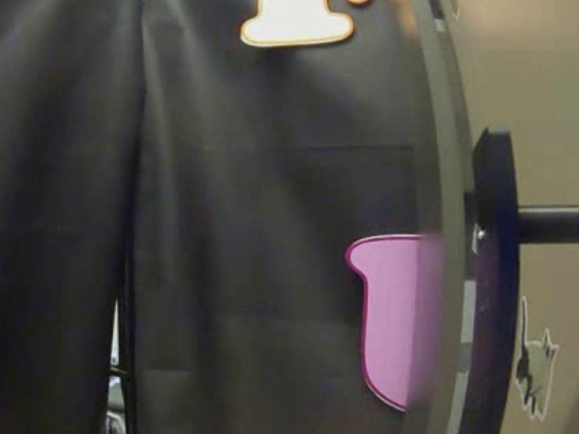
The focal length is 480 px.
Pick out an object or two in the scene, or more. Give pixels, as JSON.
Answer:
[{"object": "black handle", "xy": [538, 227]}]

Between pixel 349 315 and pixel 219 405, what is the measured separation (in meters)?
0.265

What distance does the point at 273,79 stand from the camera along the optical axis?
27.83 inches

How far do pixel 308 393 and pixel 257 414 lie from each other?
3.70 inches

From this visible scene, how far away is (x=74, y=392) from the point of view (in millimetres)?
504

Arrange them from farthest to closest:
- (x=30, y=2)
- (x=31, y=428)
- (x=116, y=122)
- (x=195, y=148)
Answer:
1. (x=195, y=148)
2. (x=116, y=122)
3. (x=30, y=2)
4. (x=31, y=428)

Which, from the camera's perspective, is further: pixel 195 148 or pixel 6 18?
pixel 195 148

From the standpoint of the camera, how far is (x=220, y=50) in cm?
73.7

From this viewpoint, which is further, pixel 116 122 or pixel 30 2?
pixel 116 122

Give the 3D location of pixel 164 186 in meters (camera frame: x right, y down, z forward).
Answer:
(-0.188, -0.054, 0.696)

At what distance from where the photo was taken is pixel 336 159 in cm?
67.5

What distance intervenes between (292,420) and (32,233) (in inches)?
19.56

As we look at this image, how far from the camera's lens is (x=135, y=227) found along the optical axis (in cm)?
67.1

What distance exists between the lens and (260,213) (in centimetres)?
70.2

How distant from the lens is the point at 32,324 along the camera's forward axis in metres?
0.455

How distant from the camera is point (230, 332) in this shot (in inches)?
27.33

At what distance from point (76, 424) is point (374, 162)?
57.3 centimetres

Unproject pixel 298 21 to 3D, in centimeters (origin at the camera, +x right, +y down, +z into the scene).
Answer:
(3.0, -34.9, 68.6)
